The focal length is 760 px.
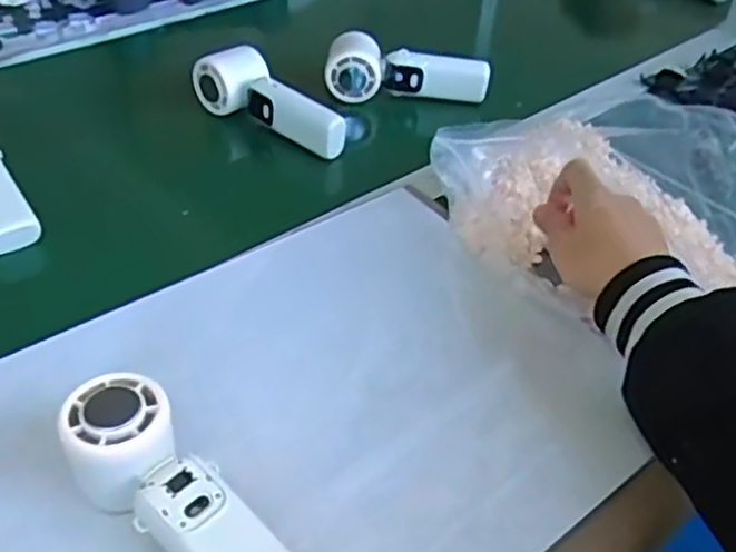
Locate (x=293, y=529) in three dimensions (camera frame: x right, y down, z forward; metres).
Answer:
(-0.041, 0.140, 0.422)

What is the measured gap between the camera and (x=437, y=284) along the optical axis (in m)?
0.569

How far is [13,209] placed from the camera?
0.587 metres

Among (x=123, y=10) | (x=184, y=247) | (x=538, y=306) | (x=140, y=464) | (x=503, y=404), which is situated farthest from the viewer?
(x=184, y=247)

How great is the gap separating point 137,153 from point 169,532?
72.3 centimetres

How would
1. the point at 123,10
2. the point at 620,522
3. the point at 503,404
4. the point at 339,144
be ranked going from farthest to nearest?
the point at 123,10 > the point at 339,144 > the point at 503,404 > the point at 620,522

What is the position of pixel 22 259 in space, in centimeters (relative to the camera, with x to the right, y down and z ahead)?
(-27.5, -1.3, 60.9)

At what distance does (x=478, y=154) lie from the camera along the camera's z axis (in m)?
0.632

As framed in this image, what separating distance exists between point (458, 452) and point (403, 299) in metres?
0.132

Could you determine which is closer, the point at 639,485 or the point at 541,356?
the point at 639,485

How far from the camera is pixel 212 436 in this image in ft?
1.496

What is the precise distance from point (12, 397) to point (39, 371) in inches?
0.83

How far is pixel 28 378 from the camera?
1.519ft

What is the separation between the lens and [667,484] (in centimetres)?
44.8

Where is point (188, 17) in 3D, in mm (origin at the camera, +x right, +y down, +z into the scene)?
(-219, -317, 934)

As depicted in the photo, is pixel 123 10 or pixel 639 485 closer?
pixel 639 485

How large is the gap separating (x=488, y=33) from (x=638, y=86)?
0.515m

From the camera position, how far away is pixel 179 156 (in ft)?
3.327

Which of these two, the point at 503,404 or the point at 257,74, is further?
the point at 257,74

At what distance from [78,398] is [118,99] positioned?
65.4 centimetres

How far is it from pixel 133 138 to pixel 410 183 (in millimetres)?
493

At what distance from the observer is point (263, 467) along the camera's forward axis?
1.457ft

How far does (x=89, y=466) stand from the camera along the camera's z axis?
38.8cm
